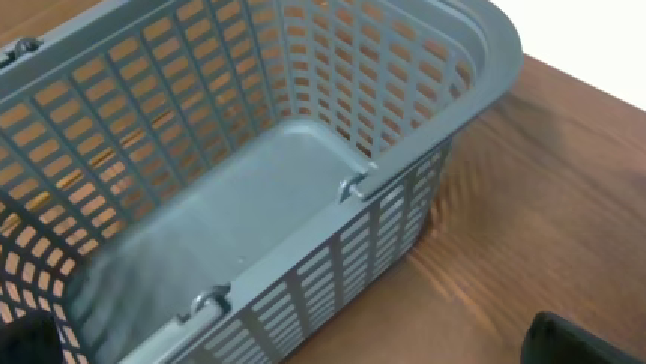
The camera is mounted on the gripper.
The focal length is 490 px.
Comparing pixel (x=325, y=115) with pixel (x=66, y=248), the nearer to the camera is pixel (x=66, y=248).
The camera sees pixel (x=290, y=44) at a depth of 20.8 inches.
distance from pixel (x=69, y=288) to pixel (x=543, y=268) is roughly 20.0 inches
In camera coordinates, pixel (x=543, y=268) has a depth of 20.5 inches.
